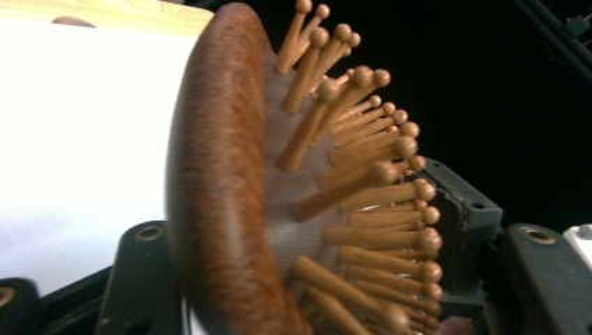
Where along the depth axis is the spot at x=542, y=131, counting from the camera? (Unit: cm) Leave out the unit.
84.3

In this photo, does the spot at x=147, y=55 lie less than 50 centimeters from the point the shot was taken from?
Yep.

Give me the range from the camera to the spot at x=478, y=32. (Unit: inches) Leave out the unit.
33.9

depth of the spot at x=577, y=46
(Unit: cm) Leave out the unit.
75.2

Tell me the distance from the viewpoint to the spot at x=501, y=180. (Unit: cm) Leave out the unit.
92.9

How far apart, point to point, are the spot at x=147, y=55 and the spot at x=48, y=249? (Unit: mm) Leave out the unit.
229

